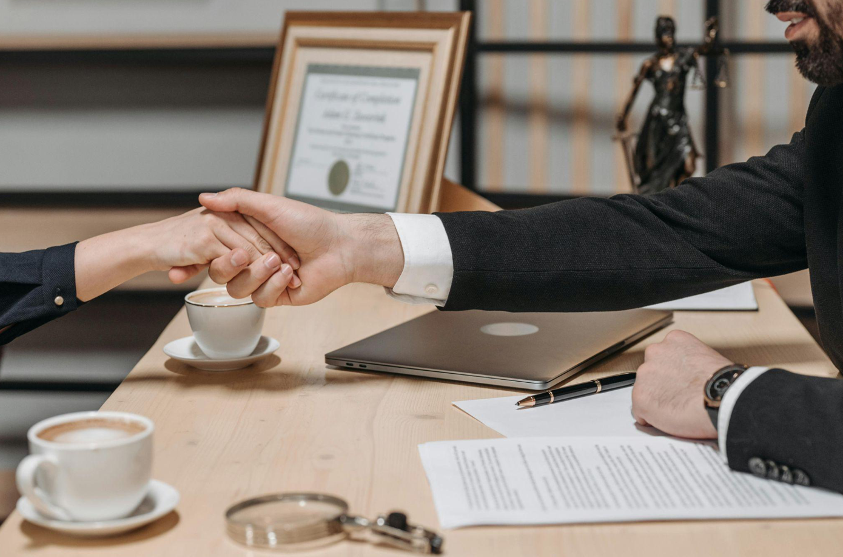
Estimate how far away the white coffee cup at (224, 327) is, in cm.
101.8
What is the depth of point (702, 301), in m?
1.350
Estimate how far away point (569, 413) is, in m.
0.854
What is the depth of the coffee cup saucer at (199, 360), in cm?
104.2
